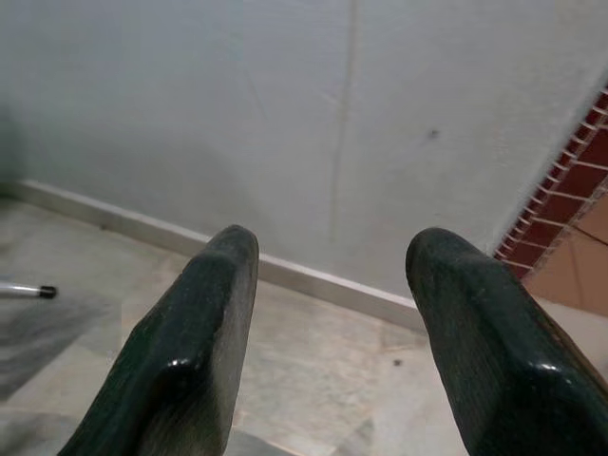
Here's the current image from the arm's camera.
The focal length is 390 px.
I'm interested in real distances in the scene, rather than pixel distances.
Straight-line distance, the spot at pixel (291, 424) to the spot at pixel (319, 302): 0.267 m.
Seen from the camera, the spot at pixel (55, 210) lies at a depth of 1.005 m.
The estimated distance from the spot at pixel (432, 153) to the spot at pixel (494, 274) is 0.543 m.
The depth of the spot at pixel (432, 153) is 0.576 m.
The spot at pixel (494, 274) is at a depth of 0.069 m.
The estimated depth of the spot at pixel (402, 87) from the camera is 0.528 m.
